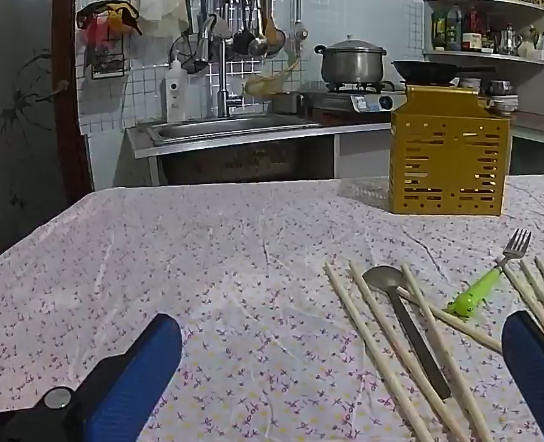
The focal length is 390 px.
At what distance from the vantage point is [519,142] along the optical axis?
1.45 metres

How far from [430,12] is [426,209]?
6.319 feet

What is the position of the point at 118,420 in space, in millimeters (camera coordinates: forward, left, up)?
(76, 37, -45)

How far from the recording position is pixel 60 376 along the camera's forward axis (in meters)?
0.23

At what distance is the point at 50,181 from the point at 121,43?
621mm

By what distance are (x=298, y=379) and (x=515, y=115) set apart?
2.01 metres

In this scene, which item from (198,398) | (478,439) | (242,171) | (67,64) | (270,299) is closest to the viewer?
(478,439)

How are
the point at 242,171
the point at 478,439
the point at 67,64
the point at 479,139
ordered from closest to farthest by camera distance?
the point at 478,439
the point at 479,139
the point at 242,171
the point at 67,64

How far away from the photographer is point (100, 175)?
149.1 cm

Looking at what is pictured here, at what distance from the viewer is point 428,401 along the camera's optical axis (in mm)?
197

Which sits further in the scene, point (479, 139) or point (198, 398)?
point (479, 139)

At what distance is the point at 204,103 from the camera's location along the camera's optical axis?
1.54 meters

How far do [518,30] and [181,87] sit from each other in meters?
1.82

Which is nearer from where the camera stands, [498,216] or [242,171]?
[498,216]

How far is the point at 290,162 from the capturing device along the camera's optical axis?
4.108 feet

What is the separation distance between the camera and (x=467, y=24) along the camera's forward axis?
1.71 metres

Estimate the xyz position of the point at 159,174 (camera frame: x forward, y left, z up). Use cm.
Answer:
(100.8, 30.3, 12.1)

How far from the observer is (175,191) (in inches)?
24.56

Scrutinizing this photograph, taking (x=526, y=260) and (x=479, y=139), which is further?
(x=479, y=139)

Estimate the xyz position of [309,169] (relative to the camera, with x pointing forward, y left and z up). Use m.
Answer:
(1.322, -0.127, 0.175)

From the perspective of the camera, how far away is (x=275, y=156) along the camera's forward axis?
122.2 cm

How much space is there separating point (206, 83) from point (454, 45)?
1347 mm

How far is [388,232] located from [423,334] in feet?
0.60
